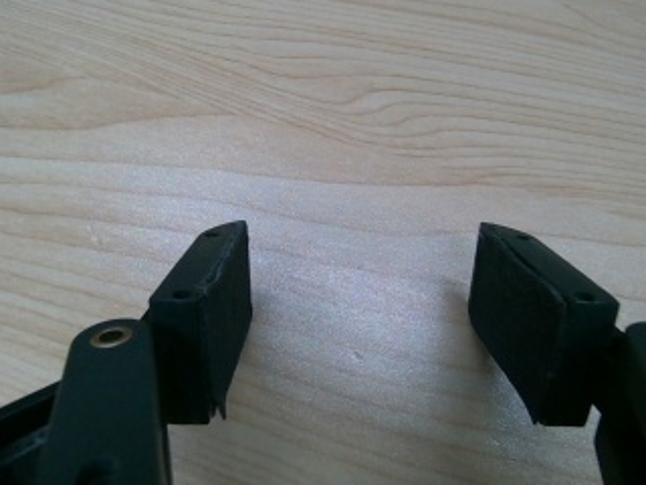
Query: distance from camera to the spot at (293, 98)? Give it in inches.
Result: 6 inches
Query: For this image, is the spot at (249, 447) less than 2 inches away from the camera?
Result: No
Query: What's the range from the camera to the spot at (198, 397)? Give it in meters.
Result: 0.07 meters
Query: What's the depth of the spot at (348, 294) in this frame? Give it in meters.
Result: 0.11 meters
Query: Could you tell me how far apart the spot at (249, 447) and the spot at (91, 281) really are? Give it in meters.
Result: 0.06 meters
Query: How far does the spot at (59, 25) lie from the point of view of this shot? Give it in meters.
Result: 0.16 meters
